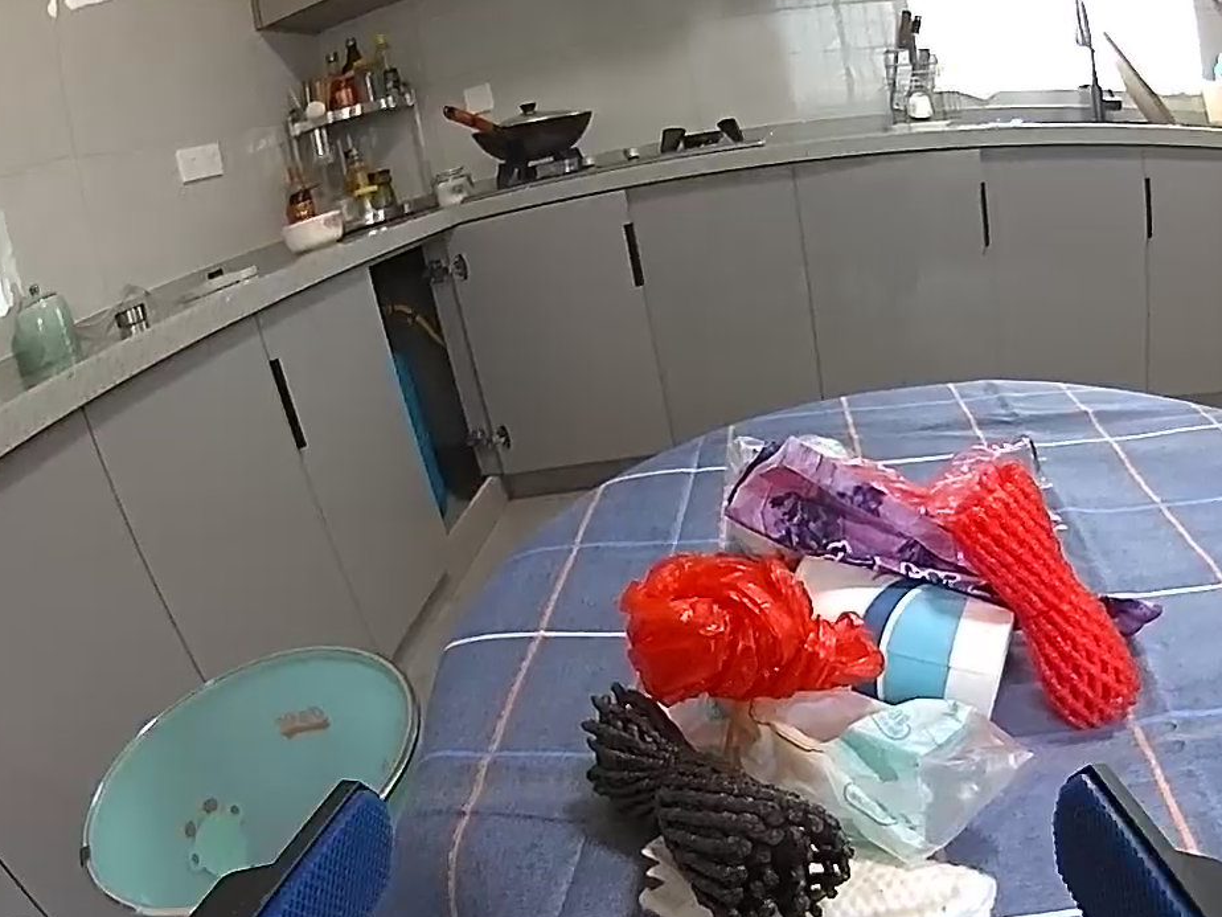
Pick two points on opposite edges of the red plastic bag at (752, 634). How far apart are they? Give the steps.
True span: about 5.0 cm
Endpoints: (741, 556), (762, 701)
Span in pixels = sqrt((762 - 741)^2 + (701 - 556)^2) = 147 px
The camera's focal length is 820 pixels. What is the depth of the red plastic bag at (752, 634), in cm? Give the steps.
Distance from the camera = focal length * true span / span in pixels = 820 * 5.0 / 147 = 27.9 cm
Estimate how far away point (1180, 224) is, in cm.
165.4
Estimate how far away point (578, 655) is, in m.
0.399
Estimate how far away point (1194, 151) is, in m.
1.558
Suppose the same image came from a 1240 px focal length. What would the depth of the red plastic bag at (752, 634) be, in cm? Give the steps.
Distance from the camera = focal length * true span / span in pixels = 1240 * 5.0 / 147 = 42.2 cm
